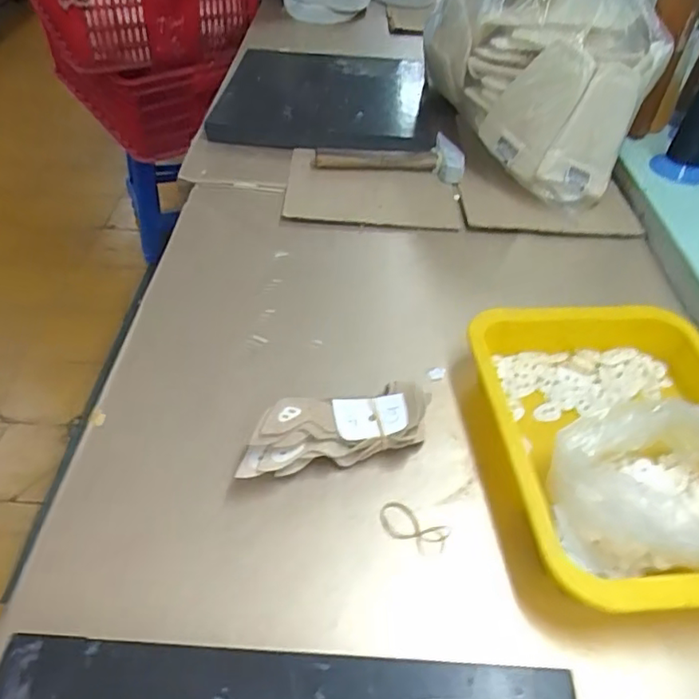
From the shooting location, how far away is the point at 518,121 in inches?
26.72

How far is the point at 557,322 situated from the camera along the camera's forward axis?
1.670 ft

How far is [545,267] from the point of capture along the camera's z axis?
25.41 inches

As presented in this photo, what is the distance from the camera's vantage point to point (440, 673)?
0.317m

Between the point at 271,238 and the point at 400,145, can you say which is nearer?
the point at 271,238

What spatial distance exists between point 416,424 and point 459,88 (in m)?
0.486

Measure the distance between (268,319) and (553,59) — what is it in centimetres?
42.3

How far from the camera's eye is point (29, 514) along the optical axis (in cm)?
117.2

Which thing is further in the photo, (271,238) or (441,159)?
(441,159)

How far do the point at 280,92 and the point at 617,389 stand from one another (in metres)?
0.649

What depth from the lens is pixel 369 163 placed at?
2.407 feet

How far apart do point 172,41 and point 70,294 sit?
0.717m

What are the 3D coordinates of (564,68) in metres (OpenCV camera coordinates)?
(0.234, -0.305, 0.645)

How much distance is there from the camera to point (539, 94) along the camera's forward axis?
66.3 centimetres

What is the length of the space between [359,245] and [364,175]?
0.399 feet

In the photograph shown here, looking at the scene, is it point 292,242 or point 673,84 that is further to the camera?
point 673,84

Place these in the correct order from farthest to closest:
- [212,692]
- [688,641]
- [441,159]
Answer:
[441,159] > [688,641] > [212,692]

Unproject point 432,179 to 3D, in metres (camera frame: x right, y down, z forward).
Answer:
(0.102, -0.210, 0.735)

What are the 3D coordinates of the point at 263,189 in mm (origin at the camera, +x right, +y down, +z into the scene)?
(-102, -190, 704)

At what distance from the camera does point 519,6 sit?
667mm

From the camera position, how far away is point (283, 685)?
309 millimetres

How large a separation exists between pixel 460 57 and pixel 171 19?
0.767 m

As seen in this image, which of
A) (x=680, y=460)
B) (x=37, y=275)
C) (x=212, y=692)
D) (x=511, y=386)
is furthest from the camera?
(x=37, y=275)
